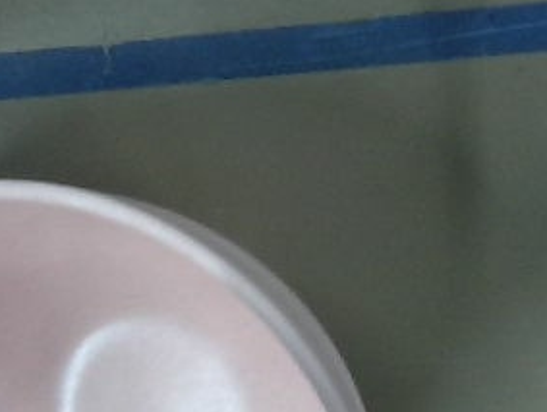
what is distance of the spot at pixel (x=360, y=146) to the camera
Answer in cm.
18.9 centimetres

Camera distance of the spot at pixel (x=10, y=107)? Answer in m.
0.195 metres

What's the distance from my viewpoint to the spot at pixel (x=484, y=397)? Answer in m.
0.199 metres

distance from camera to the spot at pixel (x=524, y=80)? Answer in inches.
7.2 inches

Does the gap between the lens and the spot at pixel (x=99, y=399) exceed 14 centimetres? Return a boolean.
true

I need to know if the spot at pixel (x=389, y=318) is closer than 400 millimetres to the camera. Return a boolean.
true

